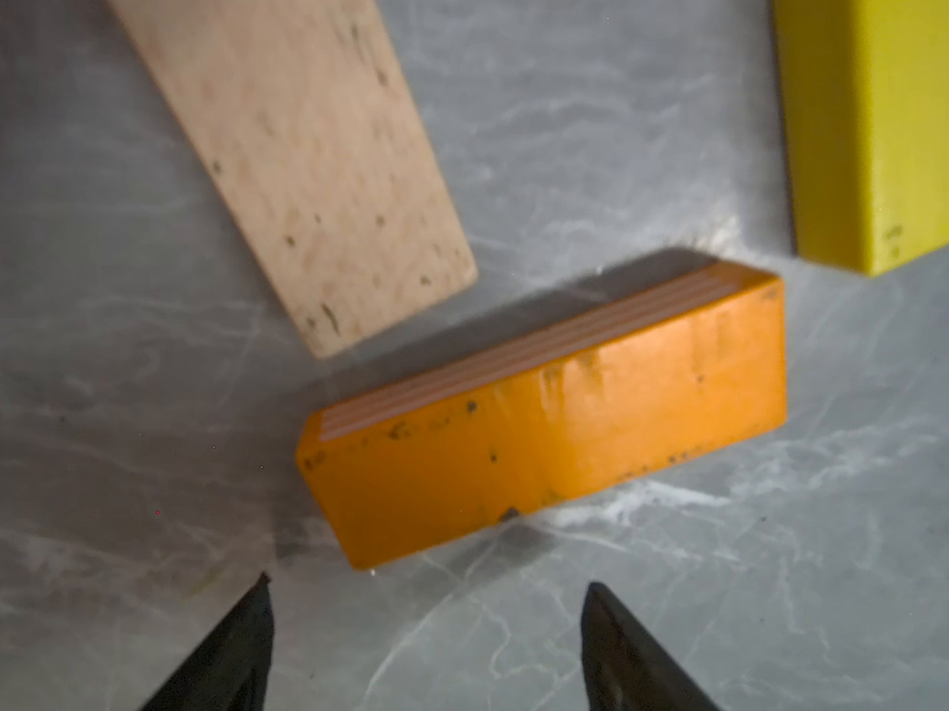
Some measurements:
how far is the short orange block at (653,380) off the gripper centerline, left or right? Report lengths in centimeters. right 3.9 centimetres
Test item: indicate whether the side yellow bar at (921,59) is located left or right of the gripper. right
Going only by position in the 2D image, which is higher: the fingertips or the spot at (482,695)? the fingertips
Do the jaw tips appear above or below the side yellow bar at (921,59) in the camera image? below
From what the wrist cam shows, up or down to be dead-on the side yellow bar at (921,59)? up
